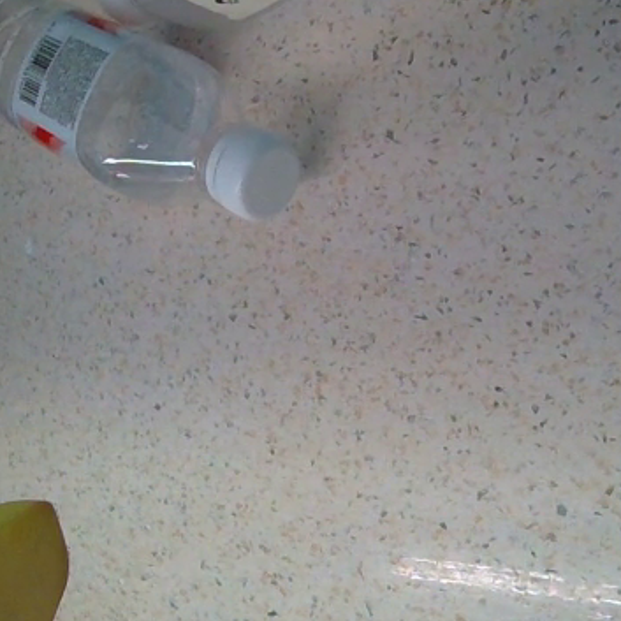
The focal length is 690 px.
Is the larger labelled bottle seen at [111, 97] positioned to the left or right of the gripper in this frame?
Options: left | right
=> left
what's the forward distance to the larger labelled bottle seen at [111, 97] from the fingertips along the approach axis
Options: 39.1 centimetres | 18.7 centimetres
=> 18.7 centimetres
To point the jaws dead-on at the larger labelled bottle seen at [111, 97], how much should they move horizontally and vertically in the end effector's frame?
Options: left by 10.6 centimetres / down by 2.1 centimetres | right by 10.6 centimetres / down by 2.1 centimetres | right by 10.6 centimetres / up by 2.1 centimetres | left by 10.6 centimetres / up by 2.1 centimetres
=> left by 10.6 centimetres / up by 2.1 centimetres
